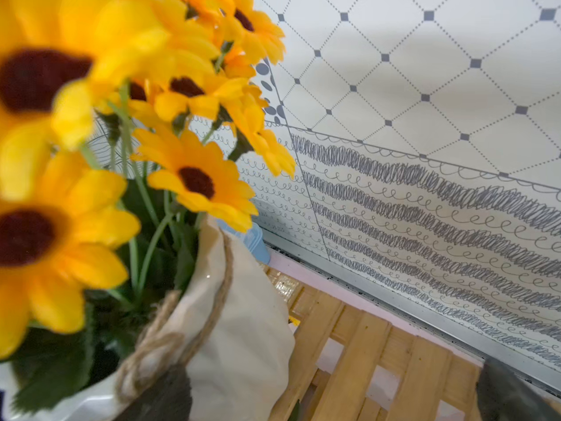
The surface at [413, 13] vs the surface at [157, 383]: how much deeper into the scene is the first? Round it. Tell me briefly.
10 cm behind.
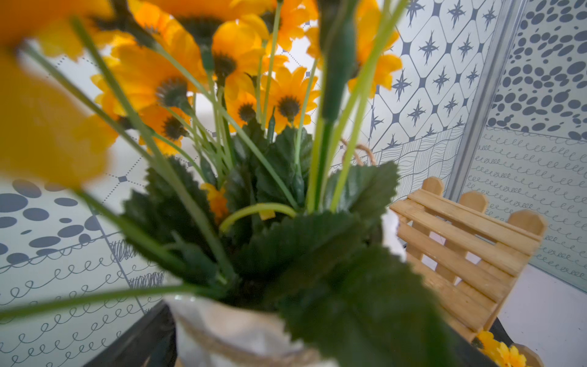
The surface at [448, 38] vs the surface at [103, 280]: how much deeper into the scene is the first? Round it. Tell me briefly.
16 cm behind.
